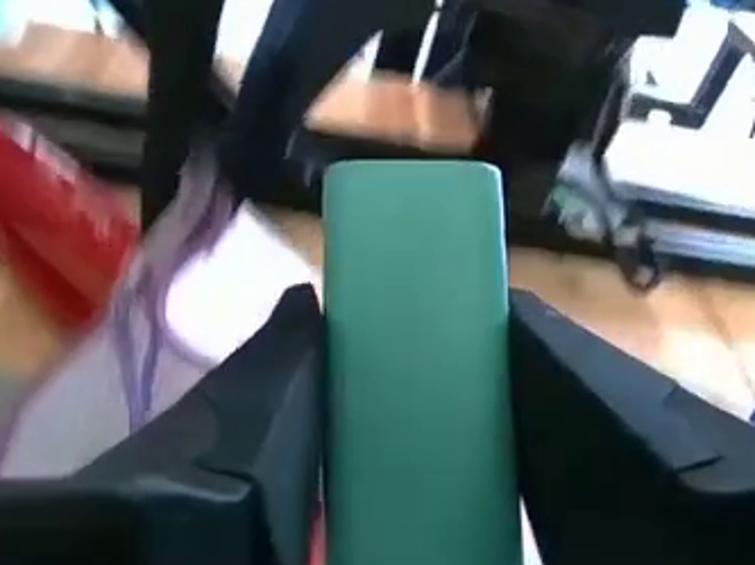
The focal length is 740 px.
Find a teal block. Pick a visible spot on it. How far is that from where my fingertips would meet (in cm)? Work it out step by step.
Where the fingertips would meet: at (418, 329), depth ≈ 10.9 cm
Teal block: at (413, 364), depth ≈ 9.3 cm
Ahead = object depth - fingertip depth = 9.3 - 10.9 = -1.6 cm
Right of the fingertips ≈ -0.2 cm
Down from the fingertips ≈ 0.2 cm
Total distance = √(ahead² + right² + down²) = √((-1.6)² + (-0.2)² + 0.2²) = 1.6 cm
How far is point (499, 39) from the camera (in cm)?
40.1
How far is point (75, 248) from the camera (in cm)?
33.0
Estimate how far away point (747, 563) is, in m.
0.052
